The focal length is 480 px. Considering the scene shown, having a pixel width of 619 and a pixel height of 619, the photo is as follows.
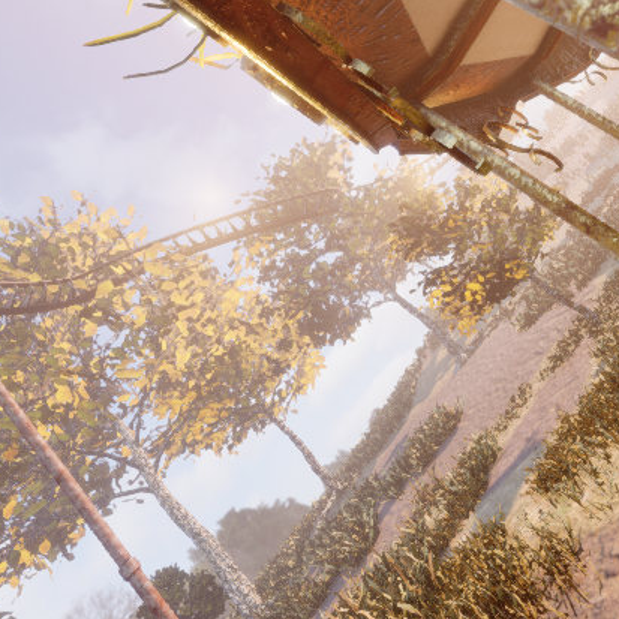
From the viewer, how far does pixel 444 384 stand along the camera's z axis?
3225 centimetres

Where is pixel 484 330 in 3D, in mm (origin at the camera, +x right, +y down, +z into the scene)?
(11959, 1329, 31670)

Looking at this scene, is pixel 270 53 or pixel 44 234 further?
pixel 44 234

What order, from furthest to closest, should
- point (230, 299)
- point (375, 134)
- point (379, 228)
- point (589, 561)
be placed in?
point (230, 299) → point (379, 228) → point (589, 561) → point (375, 134)

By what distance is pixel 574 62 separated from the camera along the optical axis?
401 cm

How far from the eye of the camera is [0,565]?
32995 millimetres

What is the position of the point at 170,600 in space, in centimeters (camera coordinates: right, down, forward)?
(-784, 1665, 3083)

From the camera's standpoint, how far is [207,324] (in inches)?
1486

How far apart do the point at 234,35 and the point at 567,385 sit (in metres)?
14.2

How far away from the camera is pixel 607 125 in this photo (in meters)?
3.51

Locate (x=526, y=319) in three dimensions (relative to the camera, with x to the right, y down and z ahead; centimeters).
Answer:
(1068, 46, 2260)

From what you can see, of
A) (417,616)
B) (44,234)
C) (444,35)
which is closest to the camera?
(444,35)

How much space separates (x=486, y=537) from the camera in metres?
8.17

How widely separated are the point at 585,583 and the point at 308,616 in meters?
19.0

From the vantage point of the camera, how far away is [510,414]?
55.2 feet

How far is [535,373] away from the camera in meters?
17.7

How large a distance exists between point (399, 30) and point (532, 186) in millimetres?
1025

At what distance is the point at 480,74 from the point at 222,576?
110 feet

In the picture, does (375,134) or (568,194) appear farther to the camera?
(568,194)

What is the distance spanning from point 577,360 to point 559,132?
169ft

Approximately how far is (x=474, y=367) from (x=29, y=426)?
80.4 ft

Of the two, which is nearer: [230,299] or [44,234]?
[44,234]

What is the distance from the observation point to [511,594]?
20.0ft
